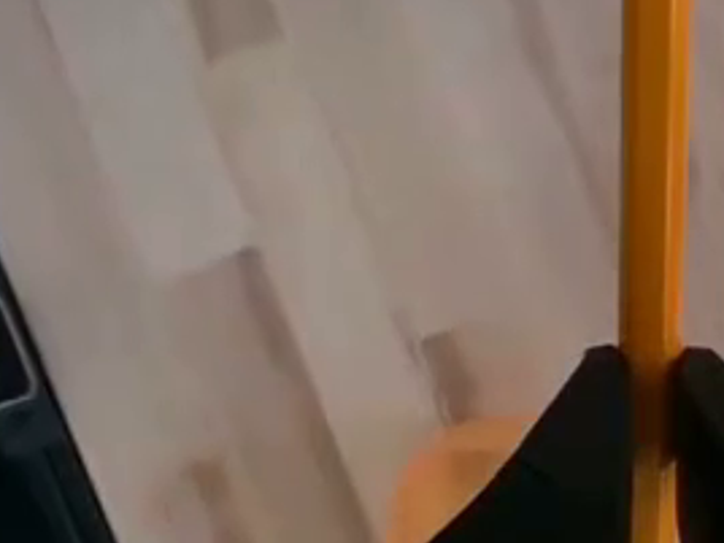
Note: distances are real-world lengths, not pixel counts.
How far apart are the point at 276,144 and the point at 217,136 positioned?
0.023 m

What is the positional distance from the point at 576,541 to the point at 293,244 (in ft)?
0.967

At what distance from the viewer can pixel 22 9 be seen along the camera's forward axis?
0.368 m

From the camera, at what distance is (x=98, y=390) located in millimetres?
372

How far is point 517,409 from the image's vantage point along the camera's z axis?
0.339 meters

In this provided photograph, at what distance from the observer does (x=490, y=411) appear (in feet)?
1.123

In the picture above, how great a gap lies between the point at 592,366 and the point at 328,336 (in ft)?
0.852

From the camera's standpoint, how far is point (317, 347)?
353mm

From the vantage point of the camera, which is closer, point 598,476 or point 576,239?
point 598,476

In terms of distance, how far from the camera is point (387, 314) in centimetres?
34.7

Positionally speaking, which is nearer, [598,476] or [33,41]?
[598,476]

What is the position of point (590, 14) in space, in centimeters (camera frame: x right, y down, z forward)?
(8.6, -9.7, 31.9)

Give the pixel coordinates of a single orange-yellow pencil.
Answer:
[655, 104]

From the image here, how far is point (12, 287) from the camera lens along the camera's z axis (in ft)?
1.233

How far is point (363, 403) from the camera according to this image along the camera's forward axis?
352mm

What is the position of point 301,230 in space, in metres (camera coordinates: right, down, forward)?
(-0.021, -0.016, 0.350)

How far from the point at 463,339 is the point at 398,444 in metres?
0.050
